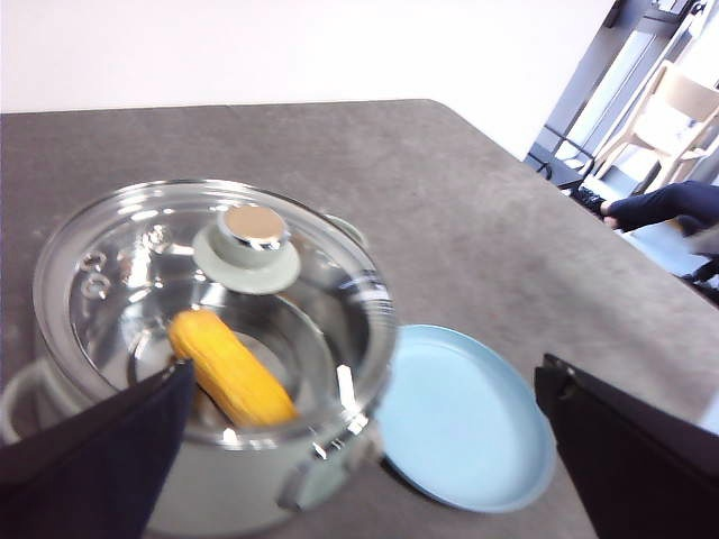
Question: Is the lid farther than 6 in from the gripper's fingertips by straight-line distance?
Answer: yes

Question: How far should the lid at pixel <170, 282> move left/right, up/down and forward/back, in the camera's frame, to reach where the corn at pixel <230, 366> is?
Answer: 2.9 in right, 2.0 in down, 3.5 in back

